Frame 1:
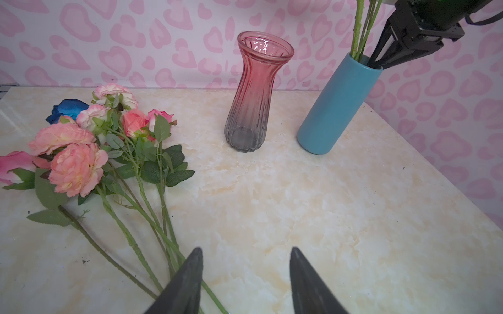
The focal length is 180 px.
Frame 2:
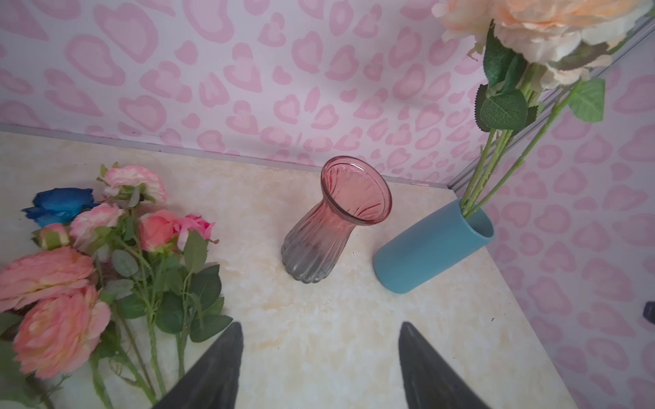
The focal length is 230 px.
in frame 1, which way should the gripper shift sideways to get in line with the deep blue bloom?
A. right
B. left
B.
